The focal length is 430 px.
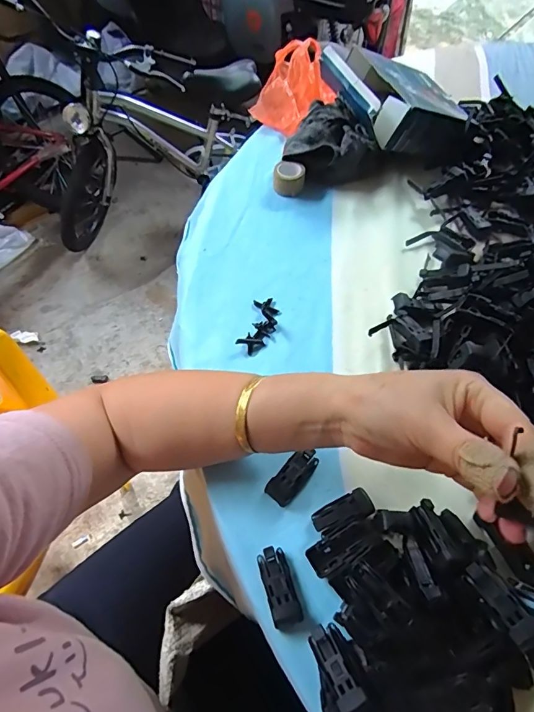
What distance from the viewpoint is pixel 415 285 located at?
44.9 centimetres

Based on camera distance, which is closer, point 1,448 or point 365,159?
point 1,448

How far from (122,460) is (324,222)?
34.4 cm

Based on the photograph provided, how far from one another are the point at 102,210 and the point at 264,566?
173.4 centimetres

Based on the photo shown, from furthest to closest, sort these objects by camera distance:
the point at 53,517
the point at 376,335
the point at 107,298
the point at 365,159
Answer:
the point at 107,298
the point at 365,159
the point at 376,335
the point at 53,517

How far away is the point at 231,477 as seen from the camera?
0.341m

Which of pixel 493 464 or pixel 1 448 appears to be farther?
pixel 1 448

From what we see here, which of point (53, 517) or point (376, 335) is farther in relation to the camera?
point (376, 335)

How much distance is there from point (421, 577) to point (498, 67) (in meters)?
0.827

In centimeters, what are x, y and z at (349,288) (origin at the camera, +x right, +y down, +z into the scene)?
(8.5, -7.0, 44.3)

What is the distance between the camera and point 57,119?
7.653 ft

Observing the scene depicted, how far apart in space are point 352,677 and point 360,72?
2.100ft

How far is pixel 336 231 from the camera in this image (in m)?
0.491

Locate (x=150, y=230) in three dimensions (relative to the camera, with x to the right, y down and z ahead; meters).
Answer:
(-0.477, -0.512, 1.748)

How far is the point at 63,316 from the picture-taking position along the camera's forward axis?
4.944 ft

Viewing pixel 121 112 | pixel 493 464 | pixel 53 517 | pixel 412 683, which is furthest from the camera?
pixel 121 112

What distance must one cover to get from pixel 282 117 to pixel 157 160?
1722 mm

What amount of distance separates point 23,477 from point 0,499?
2.0 centimetres

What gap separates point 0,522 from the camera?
0.221 metres

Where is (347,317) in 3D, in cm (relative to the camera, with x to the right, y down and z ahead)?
(8.0, -3.8, 42.2)

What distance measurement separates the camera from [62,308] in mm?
1535

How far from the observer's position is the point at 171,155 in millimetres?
1551

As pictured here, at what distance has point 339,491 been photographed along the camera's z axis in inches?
13.10
